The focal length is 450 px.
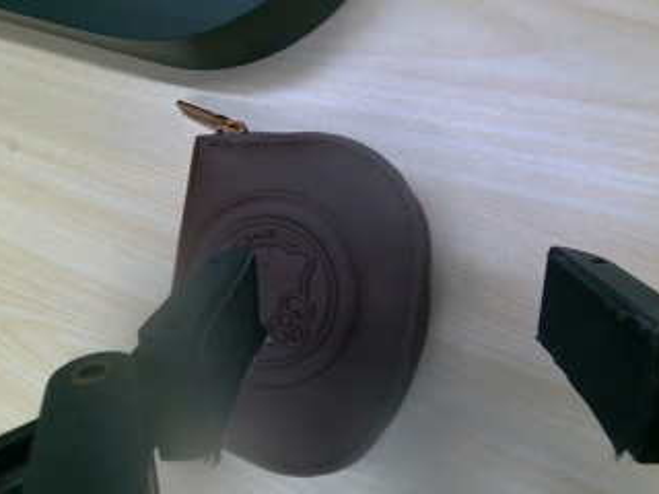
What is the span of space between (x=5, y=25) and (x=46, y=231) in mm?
94

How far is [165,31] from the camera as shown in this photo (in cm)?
15.0

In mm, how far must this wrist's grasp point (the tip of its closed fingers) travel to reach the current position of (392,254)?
21

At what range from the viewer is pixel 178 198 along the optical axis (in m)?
0.18

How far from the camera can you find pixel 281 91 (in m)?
0.17

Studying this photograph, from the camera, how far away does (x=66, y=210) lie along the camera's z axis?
20.1 centimetres

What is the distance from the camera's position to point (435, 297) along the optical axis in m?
0.15

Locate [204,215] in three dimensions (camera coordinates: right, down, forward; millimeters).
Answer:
(-41, -10, 150)

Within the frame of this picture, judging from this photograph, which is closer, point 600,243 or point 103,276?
point 600,243

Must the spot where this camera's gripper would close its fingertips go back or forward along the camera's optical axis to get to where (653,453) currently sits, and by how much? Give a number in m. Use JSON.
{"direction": "back", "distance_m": 0.045}

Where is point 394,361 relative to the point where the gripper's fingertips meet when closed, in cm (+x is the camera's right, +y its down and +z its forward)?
(0.3, 2.7, 2.0)

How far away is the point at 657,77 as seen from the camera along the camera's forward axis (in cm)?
13.0

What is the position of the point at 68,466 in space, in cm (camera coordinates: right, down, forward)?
(-2.8, 2.4, 5.1)

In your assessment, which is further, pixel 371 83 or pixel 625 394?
pixel 371 83

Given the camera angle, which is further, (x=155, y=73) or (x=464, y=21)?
(x=155, y=73)

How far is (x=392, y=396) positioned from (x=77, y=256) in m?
0.15

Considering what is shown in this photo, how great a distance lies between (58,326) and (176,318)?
163 mm

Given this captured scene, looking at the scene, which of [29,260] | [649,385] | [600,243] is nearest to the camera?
[649,385]

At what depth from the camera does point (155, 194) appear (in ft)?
0.61

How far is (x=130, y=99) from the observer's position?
7.44 inches

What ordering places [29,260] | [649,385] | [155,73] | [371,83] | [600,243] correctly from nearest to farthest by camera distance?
[649,385] < [600,243] < [371,83] < [155,73] < [29,260]

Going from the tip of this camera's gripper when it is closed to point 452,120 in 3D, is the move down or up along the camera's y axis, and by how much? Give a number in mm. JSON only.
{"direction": "up", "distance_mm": 49}

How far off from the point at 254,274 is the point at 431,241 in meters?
0.08

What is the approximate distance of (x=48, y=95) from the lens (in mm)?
202

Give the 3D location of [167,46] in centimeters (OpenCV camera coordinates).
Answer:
(-5.4, -6.8, 15.5)

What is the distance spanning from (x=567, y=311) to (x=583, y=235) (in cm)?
6.5

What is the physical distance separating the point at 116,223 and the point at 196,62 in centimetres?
7.5
